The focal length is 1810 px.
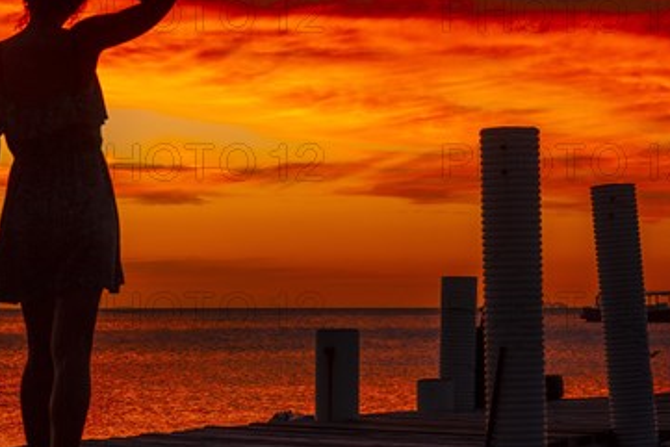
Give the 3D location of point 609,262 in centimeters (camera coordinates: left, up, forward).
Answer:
(-224, -32, 1493)

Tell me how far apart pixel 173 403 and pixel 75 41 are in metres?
60.3

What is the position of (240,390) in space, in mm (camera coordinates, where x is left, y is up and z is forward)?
(4016, -7090, 76938)

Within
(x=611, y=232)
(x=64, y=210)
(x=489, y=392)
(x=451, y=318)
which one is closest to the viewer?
(x=64, y=210)

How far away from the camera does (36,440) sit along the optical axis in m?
8.36

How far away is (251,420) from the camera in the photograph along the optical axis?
57.5 m

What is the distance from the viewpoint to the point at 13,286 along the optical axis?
7821 mm

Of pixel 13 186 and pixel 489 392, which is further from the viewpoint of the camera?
pixel 489 392

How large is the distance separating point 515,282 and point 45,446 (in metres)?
4.23

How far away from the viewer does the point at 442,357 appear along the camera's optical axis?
19.3m

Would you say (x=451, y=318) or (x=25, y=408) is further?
(x=451, y=318)

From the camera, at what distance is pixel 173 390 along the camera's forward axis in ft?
251

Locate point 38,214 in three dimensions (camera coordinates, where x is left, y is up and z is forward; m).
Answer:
(1.29, 0.04, 7.81)

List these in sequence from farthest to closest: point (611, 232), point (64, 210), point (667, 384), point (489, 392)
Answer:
point (667, 384) > point (611, 232) > point (489, 392) > point (64, 210)

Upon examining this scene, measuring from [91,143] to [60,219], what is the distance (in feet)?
1.23

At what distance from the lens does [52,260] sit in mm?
7770

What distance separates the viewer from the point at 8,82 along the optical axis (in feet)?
25.9

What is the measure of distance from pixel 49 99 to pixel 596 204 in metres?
7.77

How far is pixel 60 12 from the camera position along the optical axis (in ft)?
25.7

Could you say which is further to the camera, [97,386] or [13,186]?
[97,386]

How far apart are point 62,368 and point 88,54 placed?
53.6 inches

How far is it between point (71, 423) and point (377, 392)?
66136 millimetres

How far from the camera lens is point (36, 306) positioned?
26.1 ft
